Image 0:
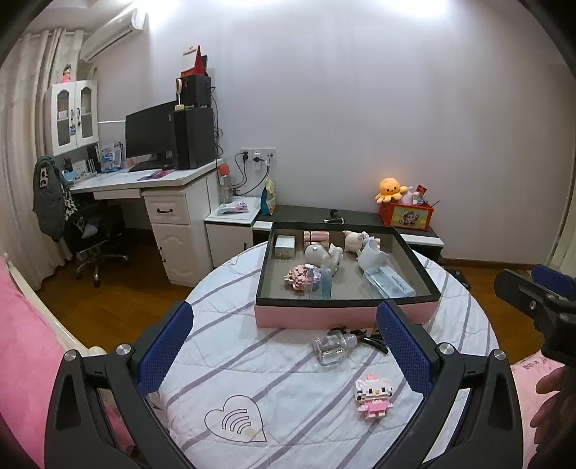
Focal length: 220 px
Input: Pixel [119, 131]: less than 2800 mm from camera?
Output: yes
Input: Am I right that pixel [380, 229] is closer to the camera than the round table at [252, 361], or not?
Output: no
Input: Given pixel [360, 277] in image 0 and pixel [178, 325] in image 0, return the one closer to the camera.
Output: pixel [178, 325] in image 0
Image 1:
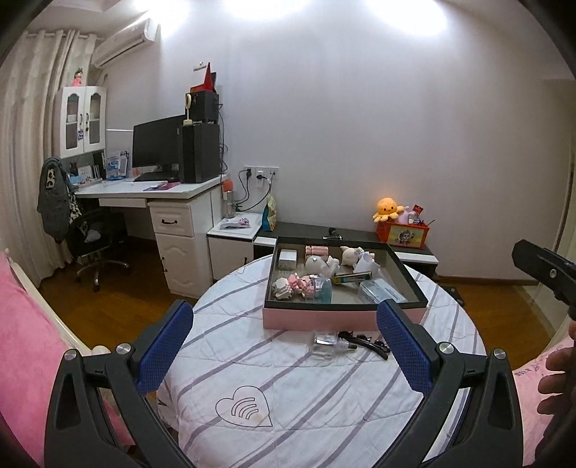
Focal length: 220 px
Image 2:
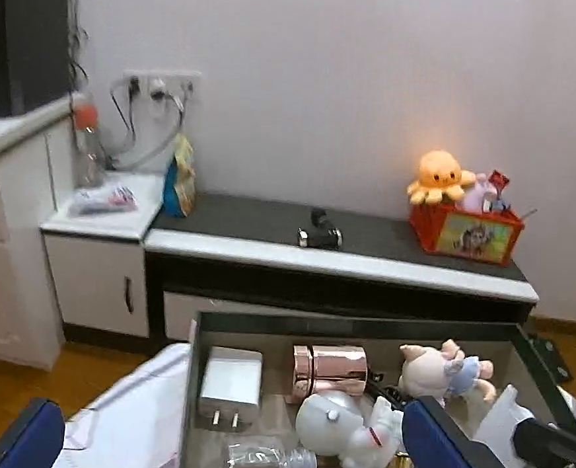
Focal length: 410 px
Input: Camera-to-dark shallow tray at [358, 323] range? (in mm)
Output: ~295 mm
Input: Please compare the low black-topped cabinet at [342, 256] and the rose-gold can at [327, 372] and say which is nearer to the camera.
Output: the rose-gold can
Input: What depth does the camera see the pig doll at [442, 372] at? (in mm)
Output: ~273 mm
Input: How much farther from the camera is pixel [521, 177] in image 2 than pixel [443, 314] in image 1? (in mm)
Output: 973 mm
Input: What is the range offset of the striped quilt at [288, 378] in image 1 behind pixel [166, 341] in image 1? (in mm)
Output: ~179 mm
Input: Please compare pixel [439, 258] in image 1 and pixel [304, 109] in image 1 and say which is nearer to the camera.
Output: pixel [304, 109] in image 1
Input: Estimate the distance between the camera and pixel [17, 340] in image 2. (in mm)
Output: ~981 mm
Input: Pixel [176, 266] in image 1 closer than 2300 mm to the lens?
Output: yes
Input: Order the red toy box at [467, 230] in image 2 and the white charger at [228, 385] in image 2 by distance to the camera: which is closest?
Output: the white charger
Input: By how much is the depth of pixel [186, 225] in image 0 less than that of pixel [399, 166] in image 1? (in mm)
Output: 192 mm
